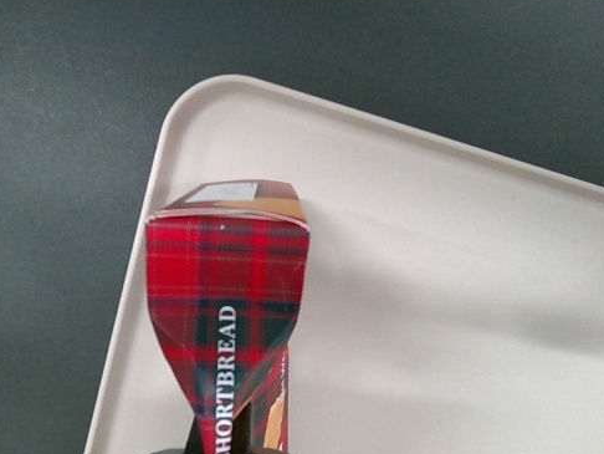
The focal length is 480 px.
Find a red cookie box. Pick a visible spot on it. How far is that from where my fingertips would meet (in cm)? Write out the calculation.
Where the fingertips would meet: pixel (220, 422), depth ≈ 16.3 cm
Red cookie box: pixel (224, 299), depth ≈ 12.4 cm
Ahead = object depth - fingertip depth = 12.4 - 16.3 = -3.9 cm
Right of the fingertips ≈ 0.4 cm
Down from the fingertips ≈ -4.4 cm
Distance = √(ahead² + right² + down²) = √((-3.9)² + 0.4² + (-4.4)²) = 5.9 cm
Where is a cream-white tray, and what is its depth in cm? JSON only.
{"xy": [451, 336], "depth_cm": 25.9}
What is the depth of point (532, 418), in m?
0.27
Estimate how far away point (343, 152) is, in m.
0.24
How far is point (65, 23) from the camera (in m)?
0.22
